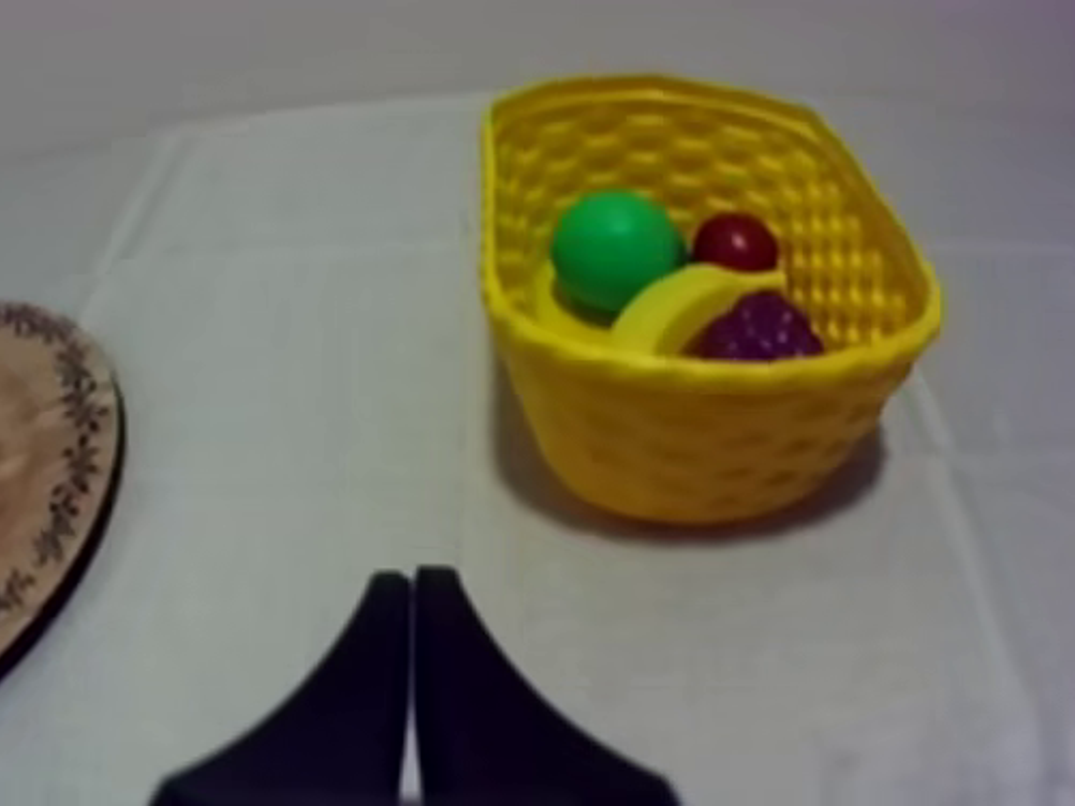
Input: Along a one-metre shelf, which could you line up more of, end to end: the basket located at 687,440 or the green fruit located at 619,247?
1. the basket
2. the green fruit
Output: 2
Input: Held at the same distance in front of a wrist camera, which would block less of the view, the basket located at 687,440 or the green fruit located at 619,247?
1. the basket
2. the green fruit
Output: 2
